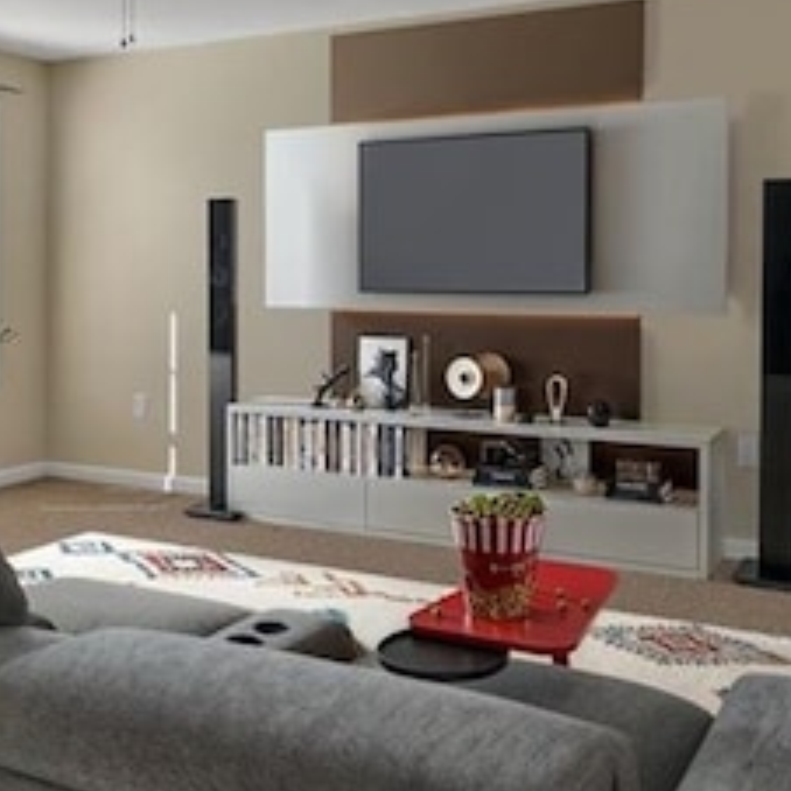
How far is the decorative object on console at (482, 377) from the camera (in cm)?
527.3
